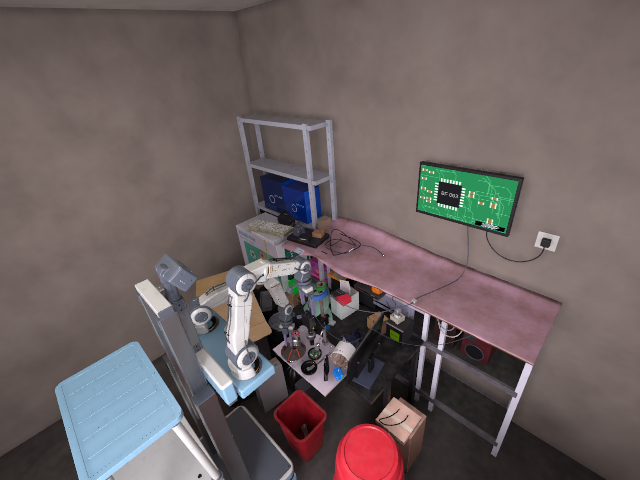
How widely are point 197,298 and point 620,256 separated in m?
1.86

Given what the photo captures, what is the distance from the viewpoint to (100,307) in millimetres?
2285

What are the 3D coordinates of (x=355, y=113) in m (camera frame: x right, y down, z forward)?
(0.219, -0.780, 1.925)

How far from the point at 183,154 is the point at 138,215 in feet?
1.83

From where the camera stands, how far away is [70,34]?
5.688 feet

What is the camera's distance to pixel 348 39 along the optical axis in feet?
5.75

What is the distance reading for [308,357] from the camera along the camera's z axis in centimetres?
182.5

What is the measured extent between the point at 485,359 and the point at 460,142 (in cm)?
117.0

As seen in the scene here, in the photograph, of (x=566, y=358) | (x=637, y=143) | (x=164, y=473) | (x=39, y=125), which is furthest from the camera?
(x=39, y=125)

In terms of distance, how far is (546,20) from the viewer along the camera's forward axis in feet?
3.79

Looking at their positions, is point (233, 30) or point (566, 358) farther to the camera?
point (233, 30)

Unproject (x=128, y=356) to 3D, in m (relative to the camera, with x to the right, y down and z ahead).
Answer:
(-0.811, 0.493, 1.321)

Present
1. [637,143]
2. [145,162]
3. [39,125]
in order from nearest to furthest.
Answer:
[637,143] → [39,125] → [145,162]

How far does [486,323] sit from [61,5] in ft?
8.75

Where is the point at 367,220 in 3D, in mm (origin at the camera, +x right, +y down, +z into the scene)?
(340, -139, 2232)

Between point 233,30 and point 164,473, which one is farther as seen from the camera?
point 233,30

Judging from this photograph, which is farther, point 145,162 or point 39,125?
point 145,162

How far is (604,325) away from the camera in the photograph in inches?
56.58

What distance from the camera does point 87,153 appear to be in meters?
1.95

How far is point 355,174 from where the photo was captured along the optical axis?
2132 millimetres

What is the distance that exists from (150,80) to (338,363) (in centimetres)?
216.3

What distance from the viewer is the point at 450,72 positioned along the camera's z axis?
1.46 metres

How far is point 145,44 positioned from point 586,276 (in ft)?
9.09
